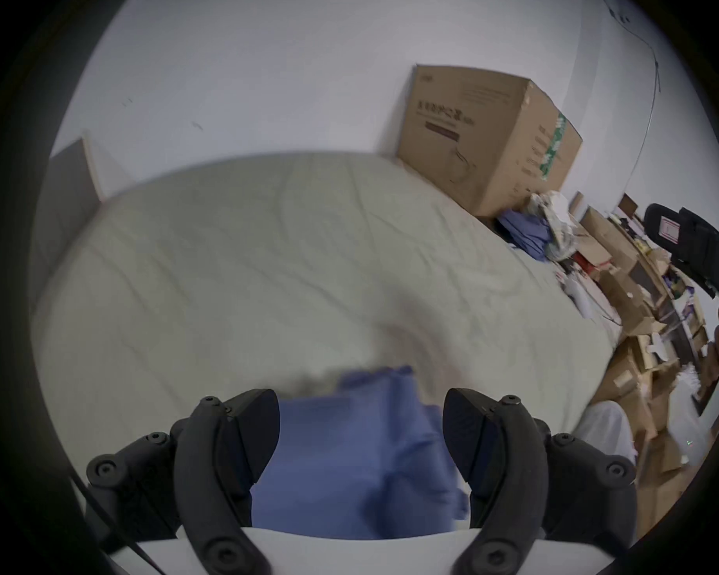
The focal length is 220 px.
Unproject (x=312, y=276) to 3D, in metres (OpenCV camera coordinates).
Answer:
(-0.075, -0.018, 0.353)

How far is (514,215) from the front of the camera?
60.0 cm

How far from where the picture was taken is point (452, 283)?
1.299 ft

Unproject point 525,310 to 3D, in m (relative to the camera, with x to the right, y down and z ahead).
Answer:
(0.349, 0.048, 0.380)

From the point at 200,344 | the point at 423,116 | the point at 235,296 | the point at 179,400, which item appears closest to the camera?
the point at 179,400

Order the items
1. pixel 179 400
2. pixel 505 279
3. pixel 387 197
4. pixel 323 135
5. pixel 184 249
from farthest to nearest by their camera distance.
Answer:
pixel 323 135, pixel 387 197, pixel 505 279, pixel 184 249, pixel 179 400

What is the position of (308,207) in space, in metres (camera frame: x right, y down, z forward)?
(-0.122, -0.192, 0.500)

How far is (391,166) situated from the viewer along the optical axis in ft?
2.776

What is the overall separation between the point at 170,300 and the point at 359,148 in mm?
1011

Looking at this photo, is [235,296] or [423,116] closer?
[235,296]

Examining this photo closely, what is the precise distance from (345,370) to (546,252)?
2.381ft

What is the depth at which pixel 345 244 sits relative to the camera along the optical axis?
0.420 m

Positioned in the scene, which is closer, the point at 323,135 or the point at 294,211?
the point at 294,211

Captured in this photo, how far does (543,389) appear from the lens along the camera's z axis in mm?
260

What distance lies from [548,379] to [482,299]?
0.200 metres

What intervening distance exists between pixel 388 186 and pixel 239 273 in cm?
53.4

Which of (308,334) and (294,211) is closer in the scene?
(308,334)

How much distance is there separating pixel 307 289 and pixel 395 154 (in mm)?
1016

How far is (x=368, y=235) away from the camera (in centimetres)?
45.0

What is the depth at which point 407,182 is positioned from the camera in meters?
0.732

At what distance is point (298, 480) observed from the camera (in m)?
0.154

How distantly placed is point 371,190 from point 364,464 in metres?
0.645

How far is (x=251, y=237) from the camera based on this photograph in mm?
398
